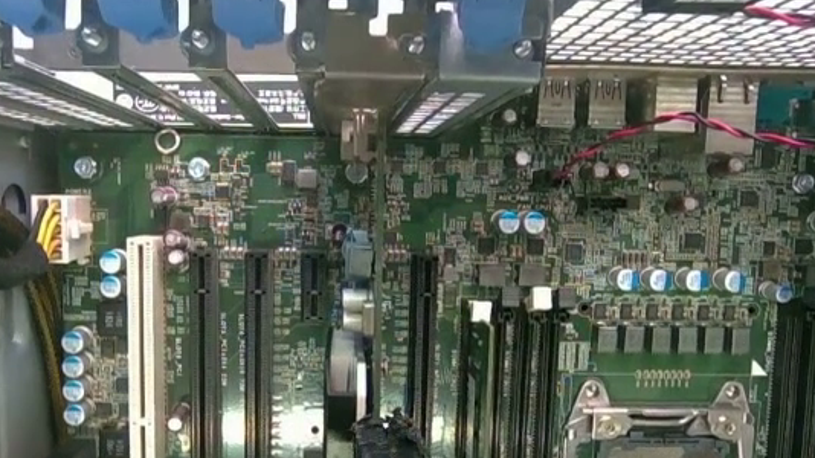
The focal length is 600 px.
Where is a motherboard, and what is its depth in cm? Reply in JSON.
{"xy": [563, 322], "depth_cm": 22.4}
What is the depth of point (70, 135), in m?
0.217
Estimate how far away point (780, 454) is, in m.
0.235
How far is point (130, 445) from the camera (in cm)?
21.4
